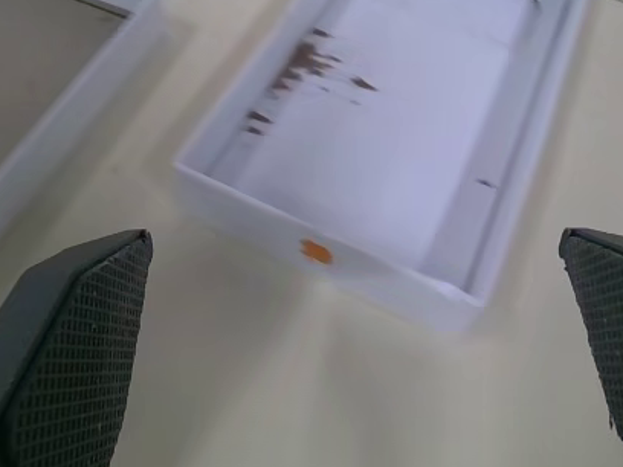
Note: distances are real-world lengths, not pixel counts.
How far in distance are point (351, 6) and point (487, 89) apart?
2.57 inches

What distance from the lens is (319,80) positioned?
8.70 inches

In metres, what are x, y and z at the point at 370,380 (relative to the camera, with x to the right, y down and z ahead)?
(0.016, 0.039, 0.163)

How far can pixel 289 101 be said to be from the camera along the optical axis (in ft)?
0.699

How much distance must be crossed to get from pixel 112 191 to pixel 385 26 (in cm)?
13.0

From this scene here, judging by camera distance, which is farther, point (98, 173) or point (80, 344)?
point (98, 173)

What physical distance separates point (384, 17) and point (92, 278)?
20.0 centimetres

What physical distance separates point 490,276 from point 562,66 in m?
0.100

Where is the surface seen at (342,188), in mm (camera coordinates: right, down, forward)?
(10, -15, 198)

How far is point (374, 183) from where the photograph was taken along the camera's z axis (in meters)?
0.200

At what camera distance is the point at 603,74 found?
0.778 feet

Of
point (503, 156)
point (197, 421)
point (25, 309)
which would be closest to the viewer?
point (25, 309)

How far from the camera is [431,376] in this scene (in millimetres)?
166

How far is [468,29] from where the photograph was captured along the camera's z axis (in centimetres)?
24.7

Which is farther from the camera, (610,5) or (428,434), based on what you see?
(610,5)

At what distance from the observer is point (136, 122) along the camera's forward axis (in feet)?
0.635

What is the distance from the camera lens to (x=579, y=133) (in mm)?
218

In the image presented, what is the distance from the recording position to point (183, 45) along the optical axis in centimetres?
21.3

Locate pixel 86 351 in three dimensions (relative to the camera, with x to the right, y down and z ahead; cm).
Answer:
(-2.7, 1.4, 7.3)

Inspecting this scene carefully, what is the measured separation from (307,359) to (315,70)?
0.111 metres

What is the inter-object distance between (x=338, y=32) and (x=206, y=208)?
103 mm

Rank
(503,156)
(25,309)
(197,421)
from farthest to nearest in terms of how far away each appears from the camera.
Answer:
(503,156), (197,421), (25,309)

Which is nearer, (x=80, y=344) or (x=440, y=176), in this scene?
(x=80, y=344)
